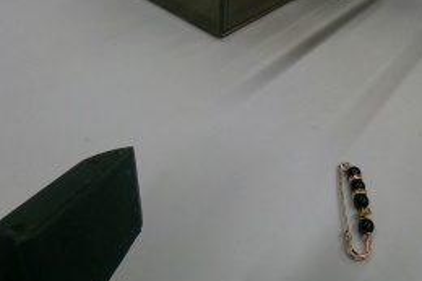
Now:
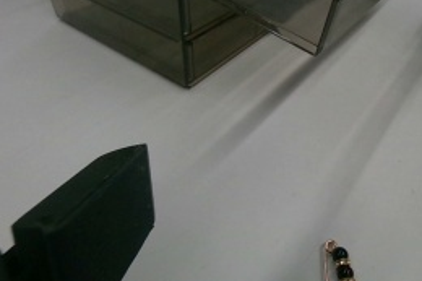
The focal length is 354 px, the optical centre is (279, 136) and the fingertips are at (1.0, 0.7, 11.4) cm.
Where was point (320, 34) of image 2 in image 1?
out of view
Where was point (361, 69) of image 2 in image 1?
[384, 28]
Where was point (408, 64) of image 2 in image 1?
out of view
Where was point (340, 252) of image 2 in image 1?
[353, 170]
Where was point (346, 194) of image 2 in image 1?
[361, 129]
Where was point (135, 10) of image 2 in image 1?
out of view
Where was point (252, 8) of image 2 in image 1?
out of view
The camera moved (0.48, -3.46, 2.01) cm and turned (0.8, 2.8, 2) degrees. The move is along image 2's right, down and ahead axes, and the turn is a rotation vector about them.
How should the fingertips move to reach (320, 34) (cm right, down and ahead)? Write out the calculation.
In image 1: out of view, so can't triangulate
Estimated depth ≈ 15.8 cm
Right of the camera = (x - centre x) * depth / focal length = (320 - 279) * 15.8 / 354 = 1.8 cm
Down from the camera = (y - centre y) * depth / focal length = (34 - 136) * 15.8 / 354 = -4.6 cm
From the fingertips = (right, down, depth) - fingertips = (1.8, -4.6, 15.8) - (1.0, 0.7, 11.4) = (0.8, -5.3, 4.4) cm
If I closed now, would that point be between the fingertips? no
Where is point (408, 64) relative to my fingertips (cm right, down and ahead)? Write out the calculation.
In image 1: out of view, so can't triangulate
Estimated depth ≈ 29.0 cm
Right of the camera = (x - centre x) * depth / focal length = (408 - 279) * 29.0 / 354 = 10.6 cm
Down from the camera = (y - centre y) * depth / focal length = (64 - 136) * 29.0 / 354 = -5.9 cm
From the fingertips = (right, down, depth) - fingertips = (10.6, -5.9, 29.0) - (1.0, 0.7, 11.4) = (9.6, -6.6, 17.6) cm
If I closed now, would that point be between the fingertips? no
